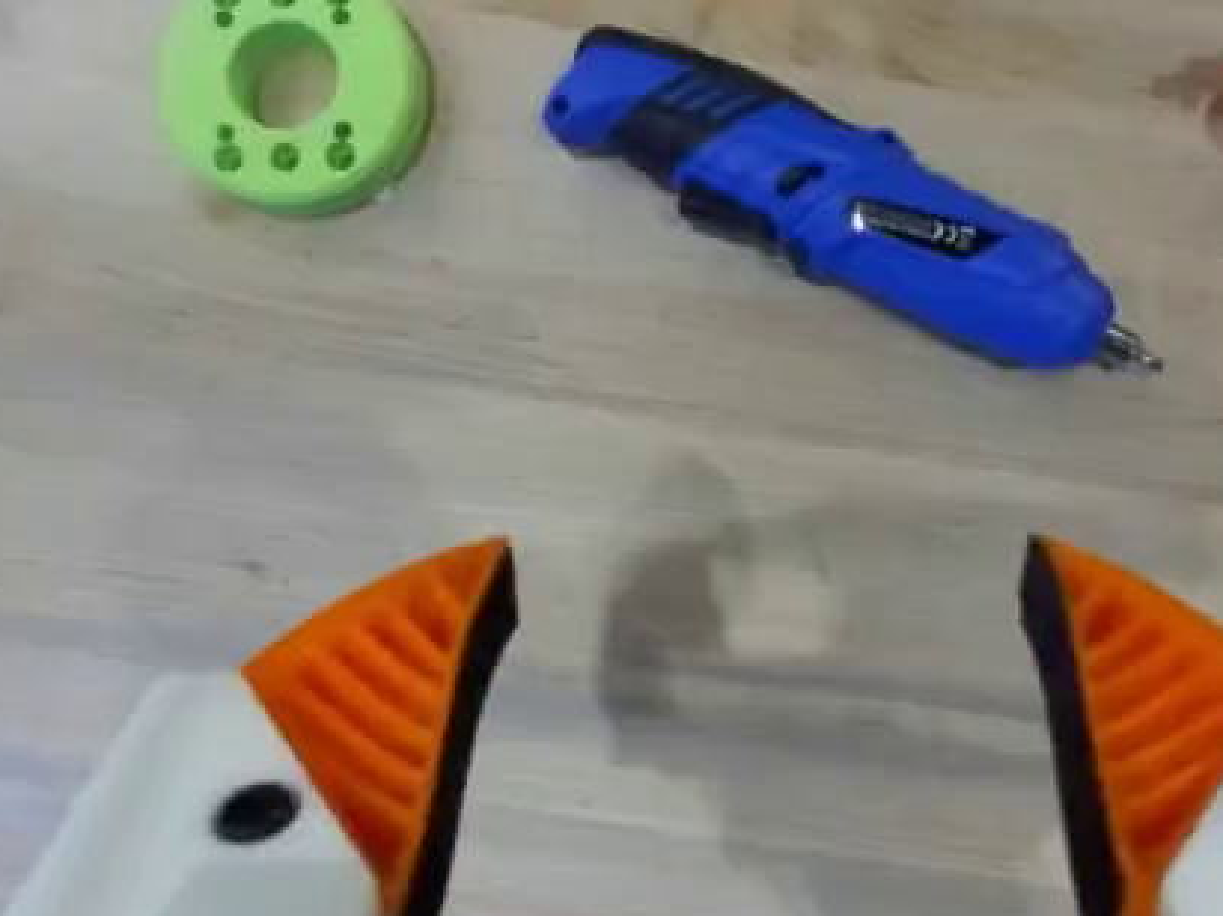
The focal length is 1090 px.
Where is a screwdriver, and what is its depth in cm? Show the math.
Pixel: (804, 182)
Edge pixels: (833, 280), (896, 138)
Apparent size = √((896 - 833)² + (280 - 138)²) = 155 px
Real size ≈ 5.2 cm
Depth = focal length · real size / apparent size = 1090 · 5.2 / 155 = 36.6 cm
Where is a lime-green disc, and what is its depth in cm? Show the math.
Pixel: (307, 168)
Edge pixels: (162, 107), (429, 107)
Apparent size = 429 - 162 = 267 px
Real size ≈ 9.0 cm
Depth = focal length · real size / apparent size = 1090 · 9.0 / 267 = 36.7 cm
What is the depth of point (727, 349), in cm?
39.7
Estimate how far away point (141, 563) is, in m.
0.388
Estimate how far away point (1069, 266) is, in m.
0.360
